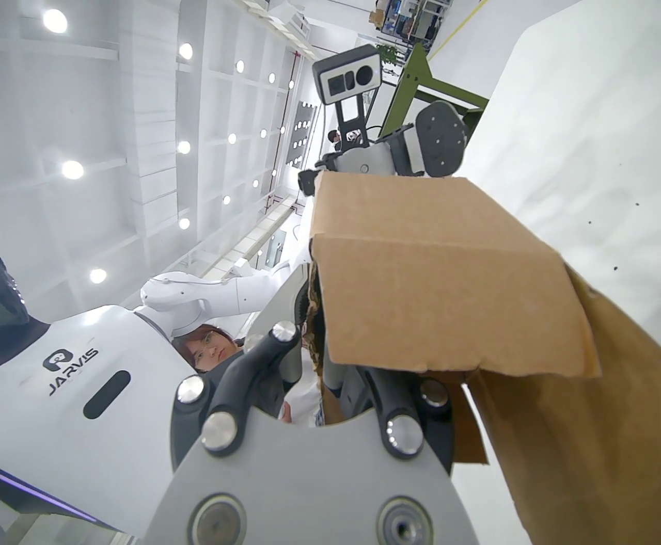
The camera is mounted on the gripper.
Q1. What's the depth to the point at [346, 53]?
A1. Around 0.237 metres

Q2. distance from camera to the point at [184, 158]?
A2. Around 4.242 metres

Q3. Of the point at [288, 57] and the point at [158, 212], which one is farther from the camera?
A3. The point at [288, 57]

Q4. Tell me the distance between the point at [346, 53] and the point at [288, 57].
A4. Around 7.189 metres

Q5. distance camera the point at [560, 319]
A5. Around 0.060 metres

